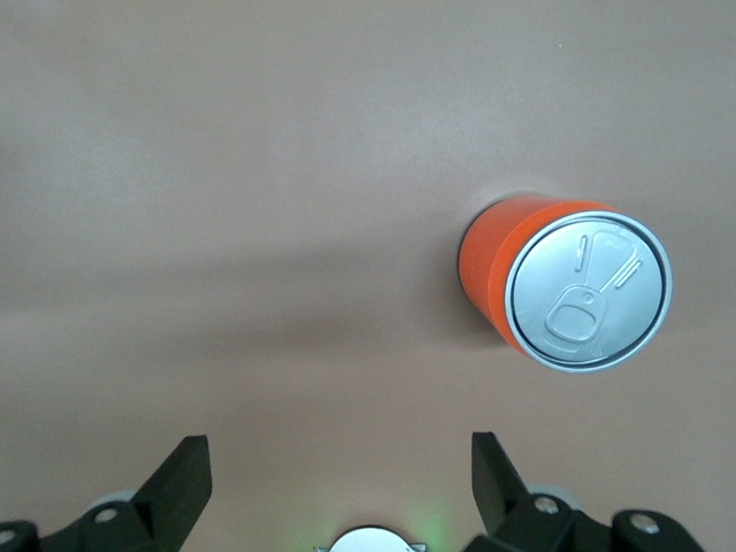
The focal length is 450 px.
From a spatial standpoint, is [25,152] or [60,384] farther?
[60,384]

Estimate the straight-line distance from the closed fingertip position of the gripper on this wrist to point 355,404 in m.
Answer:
0.55

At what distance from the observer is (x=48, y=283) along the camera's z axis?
2.161 ft

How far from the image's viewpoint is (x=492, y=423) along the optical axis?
0.70m

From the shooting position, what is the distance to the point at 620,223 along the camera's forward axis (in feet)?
1.51

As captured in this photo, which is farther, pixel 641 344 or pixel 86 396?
pixel 86 396

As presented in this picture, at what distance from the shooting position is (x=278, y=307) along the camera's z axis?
66.4 centimetres

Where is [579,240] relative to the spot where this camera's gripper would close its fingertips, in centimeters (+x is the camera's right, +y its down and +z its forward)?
(22.7, -9.8, 29.7)

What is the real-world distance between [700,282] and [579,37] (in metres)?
0.39

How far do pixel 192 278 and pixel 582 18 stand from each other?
2.102ft

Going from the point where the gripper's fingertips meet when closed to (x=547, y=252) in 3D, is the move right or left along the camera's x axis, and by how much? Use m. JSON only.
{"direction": "right", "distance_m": 0.195}

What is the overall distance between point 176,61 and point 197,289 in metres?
0.31

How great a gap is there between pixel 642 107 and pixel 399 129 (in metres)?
0.33

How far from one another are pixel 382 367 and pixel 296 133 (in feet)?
1.19

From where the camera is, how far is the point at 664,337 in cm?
66.4

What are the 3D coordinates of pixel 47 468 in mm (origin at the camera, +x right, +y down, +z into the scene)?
(-534, 315, 728)

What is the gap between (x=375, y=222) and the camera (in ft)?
2.08

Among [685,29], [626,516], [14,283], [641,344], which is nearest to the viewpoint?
[626,516]

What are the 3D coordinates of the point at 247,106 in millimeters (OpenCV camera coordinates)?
(-167, -232, 600)

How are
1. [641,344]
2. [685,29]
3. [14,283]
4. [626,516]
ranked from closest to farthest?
[626,516]
[641,344]
[685,29]
[14,283]

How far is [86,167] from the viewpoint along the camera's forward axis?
620 millimetres

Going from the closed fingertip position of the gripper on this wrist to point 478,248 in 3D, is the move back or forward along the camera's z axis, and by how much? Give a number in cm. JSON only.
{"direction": "forward", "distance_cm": 39.2}

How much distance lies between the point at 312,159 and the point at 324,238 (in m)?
0.11

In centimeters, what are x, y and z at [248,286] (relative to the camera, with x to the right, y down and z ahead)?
(-18.0, 1.4, 65.7)

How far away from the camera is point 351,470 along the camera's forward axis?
72.2 centimetres

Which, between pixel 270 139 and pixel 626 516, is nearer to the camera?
pixel 626 516

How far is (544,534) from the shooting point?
3.76 inches
